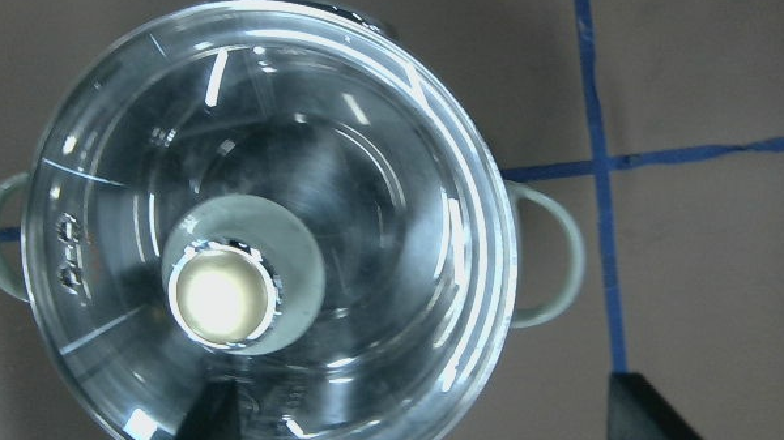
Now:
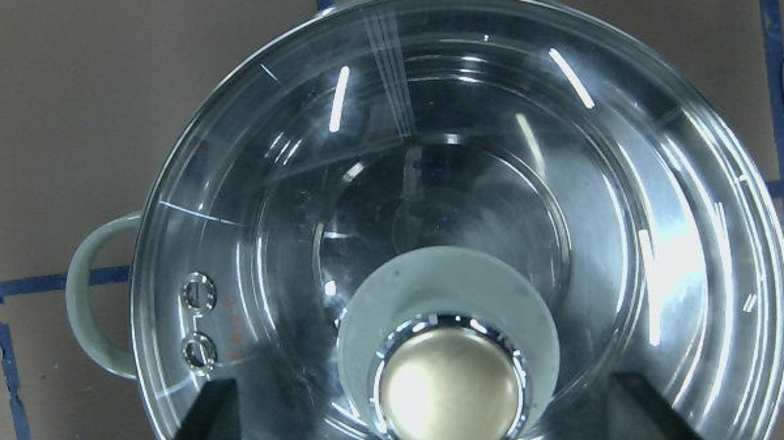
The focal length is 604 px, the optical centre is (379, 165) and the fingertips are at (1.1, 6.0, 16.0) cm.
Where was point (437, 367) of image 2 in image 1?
[219, 276]
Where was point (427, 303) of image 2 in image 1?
[222, 232]
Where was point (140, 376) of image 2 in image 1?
[30, 294]
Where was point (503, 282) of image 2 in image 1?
[281, 221]
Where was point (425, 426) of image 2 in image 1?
[207, 317]
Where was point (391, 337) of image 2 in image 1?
[187, 252]
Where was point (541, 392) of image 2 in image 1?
[302, 301]
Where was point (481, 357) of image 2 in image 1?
[247, 270]
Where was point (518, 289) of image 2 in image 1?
[292, 226]
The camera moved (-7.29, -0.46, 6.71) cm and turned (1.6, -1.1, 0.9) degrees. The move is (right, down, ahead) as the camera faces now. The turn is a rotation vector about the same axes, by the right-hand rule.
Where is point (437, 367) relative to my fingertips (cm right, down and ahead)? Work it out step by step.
In image 1: (219, 276)
Lens distortion: small
With the camera's turn undone = (219, 276) rotated by (-1.6, 1.1, -0.9) degrees = (232, 295)
Disparity in x = 232 - 437 = -205 px
Pixels from centre = 232 - 379 = -147 px
Depth = (focal length * move right - pixels from centre * move ahead) / disparity = (604 * (-7.29) - (-147) * 6.71) / (-205) = (-4403.16 - (-986.37)) / (-205) = -3416.79 / (-205) = 16.7 cm
Right of the camera = (x - centre x) * depth / focal length = (437 - 379) * 16.7 / 604 = 1.6 cm
Down from the camera = (y - centre y) * depth / focal length = (367 - 165) * 16.7 / 604 = 5.6 cm
Offset = (right, down, depth) - fingertips = (1.6, 5.6, 16.7) - (1.1, 6.0, 16.0) = (0.5, -0.4, 0.7) cm
Would closing now pinch that exact spot? maybe
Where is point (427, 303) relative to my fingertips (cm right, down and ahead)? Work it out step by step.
In image 1: (222, 232)
Lens distortion: small
With the camera's turn undone = (222, 232) rotated by (-1.6, 1.1, -0.9) degrees = (235, 251)
Disparity in x = 235 - 427 = -192 px
Pixels from centre = 235 - 379 = -144 px
Depth = (focal length * move right - pixels from centre * move ahead) / disparity = (604 * (-7.29) - (-144) * 6.71) / (-192) = (-4403.16 - (-966.24)) / (-192) = -3436.92 / (-192) = 17.9 cm
Right of the camera = (x - centre x) * depth / focal length = (427 - 379) * 17.9 / 604 = 1.4 cm
Down from the camera = (y - centre y) * depth / focal length = (303 - 165) * 17.9 / 604 = 4.1 cm
Offset = (right, down, depth) - fingertips = (1.4, 4.1, 17.9) - (1.1, 6.0, 16.0) = (0.3, -1.9, 1.9) cm
Would closing now pinch that exact spot? no
